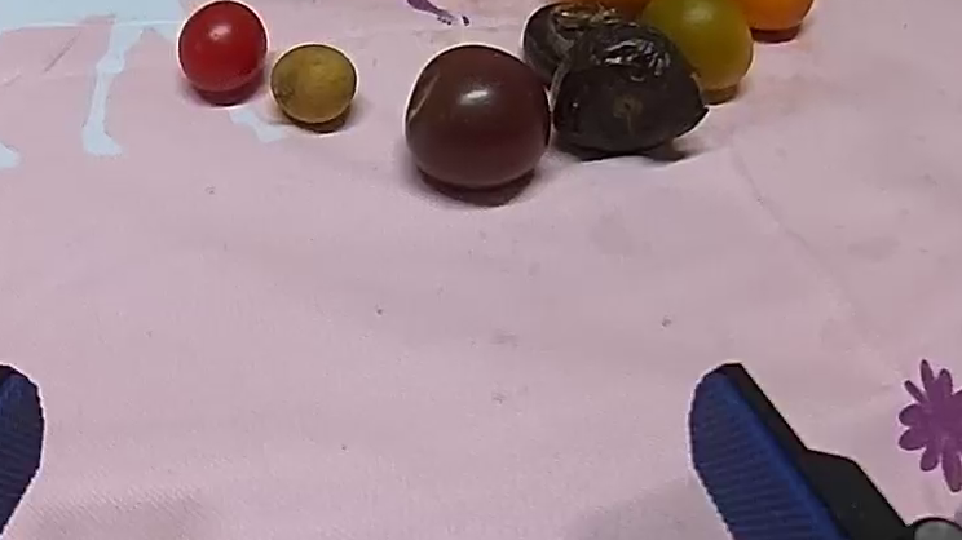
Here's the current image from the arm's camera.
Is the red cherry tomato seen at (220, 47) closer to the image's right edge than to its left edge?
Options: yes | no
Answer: no
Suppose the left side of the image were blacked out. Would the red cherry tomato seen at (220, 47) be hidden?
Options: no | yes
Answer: yes
